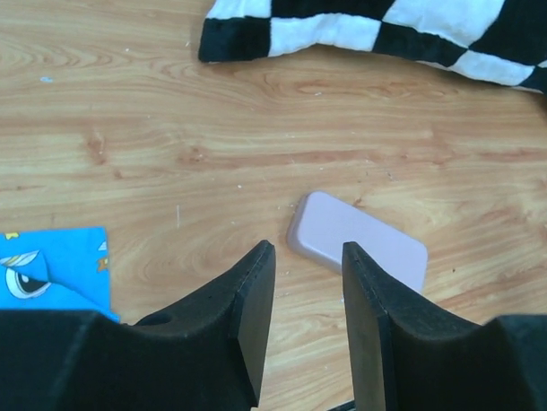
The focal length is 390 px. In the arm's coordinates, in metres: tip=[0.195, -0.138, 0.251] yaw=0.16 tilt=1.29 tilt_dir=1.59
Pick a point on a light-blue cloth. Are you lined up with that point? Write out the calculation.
Light-blue cloth: pixel (29, 269)
Going straight down, the gripper lands at: (198, 308)
Offset right in the image ≈ -0.137 m
Offset up in the image ≈ 0.020 m
Image right, in the arm's axes = (cos(yaw), sin(yaw)) = (cos(0.16), sin(0.16)) = (0.987, 0.159)
Image up, in the arm's axes = (-sin(yaw), cos(yaw)) = (-0.159, 0.987)
Move = offset right × image right + offset up × image up = -0.137 × (0.987, 0.159) + 0.020 × (-0.159, 0.987) = (-0.138, -0.002) m
New position = tip + move = (0.195, -0.138) + (-0.138, -0.002) = (0.057, -0.140) m
Distance to move = √((-0.138)² + (-0.002)²) = 0.138 m
Lined up (within 0.02 m)? 0.138 ≥ 0.02, so no
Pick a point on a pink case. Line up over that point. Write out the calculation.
Pink case: pixel (329, 222)
Going straight down, the gripper lands at: (198, 308)
Offset right in the image ≈ 0.118 m
Offset up in the image ≈ 0.091 m
Image right, in the arm's axes = (cos(yaw), sin(yaw)) = (cos(0.16), sin(0.16)) = (0.987, 0.159)
Image up, in the arm's axes = (-sin(yaw), cos(yaw)) = (-0.159, 0.987)
Move = offset right × image right + offset up × image up = 0.118 × (0.987, 0.159) + 0.091 × (-0.159, 0.987) = (0.102, 0.109) m
New position = tip + move = (0.195, -0.138) + (0.102, 0.109) = (0.297, -0.029) m
Distance to move = √(0.102² + 0.109²) = 0.149 m
Lined up already (within 0.02 m)? 0.149 ≥ 0.02, so no
